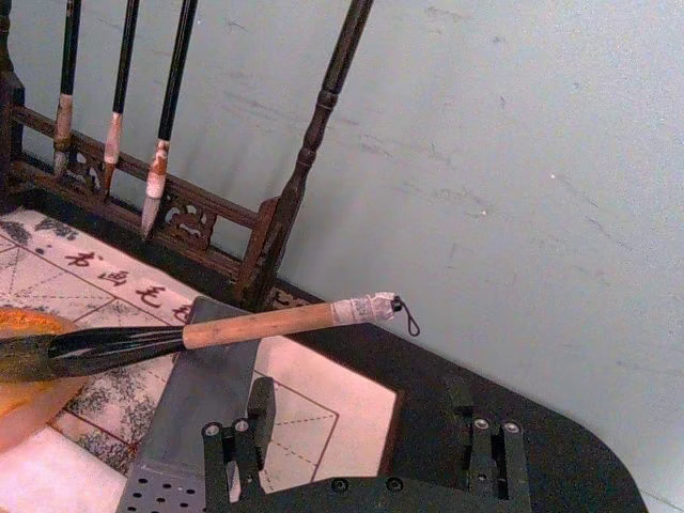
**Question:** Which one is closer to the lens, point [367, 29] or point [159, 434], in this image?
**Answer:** point [159, 434]

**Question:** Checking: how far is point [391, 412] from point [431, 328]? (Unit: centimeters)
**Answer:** 12.6

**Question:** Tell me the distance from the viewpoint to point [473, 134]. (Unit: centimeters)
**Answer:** 36.2

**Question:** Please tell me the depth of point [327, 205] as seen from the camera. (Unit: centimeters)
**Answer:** 42.4

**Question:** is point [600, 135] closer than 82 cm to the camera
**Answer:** yep

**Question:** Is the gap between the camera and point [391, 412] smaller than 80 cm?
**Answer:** yep

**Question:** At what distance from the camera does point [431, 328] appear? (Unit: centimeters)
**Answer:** 44.0

